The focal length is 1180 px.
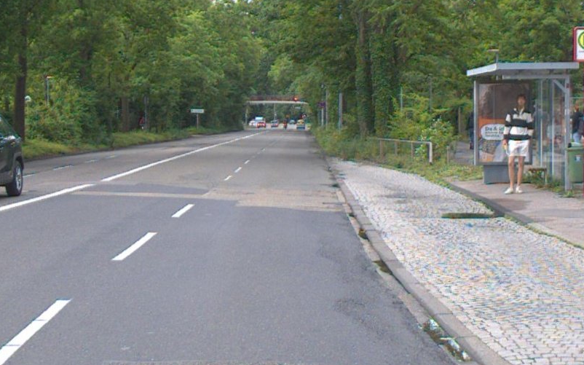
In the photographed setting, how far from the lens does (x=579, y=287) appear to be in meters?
11.2

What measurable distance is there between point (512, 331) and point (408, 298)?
6.95ft

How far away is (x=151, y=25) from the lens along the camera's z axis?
70475 mm

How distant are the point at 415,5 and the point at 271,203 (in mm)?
24369

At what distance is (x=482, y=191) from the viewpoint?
24.8 metres

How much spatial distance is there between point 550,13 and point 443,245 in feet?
144

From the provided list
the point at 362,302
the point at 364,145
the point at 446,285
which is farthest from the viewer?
the point at 364,145

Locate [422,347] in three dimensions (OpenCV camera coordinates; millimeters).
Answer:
(944, 1139, 8611)

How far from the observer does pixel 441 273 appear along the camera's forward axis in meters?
12.4

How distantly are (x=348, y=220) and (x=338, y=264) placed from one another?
269 inches

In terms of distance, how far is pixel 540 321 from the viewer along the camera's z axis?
9.39 metres

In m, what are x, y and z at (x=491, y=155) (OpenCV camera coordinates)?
(4.58, -0.60, 27.21)

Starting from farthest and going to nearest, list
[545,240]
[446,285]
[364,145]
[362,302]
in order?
[364,145] → [545,240] → [446,285] → [362,302]

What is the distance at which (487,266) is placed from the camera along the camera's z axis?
13.0 m

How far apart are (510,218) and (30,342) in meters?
12.4

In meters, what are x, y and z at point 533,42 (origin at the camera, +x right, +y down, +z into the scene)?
(13.16, -7.29, 64.36)

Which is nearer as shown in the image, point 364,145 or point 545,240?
point 545,240

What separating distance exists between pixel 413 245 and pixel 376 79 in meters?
32.7

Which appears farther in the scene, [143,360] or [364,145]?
[364,145]

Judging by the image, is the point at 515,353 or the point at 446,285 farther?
the point at 446,285

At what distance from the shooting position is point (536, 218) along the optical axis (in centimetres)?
1844

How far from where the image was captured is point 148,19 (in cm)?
7115

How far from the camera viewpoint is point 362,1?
153 ft
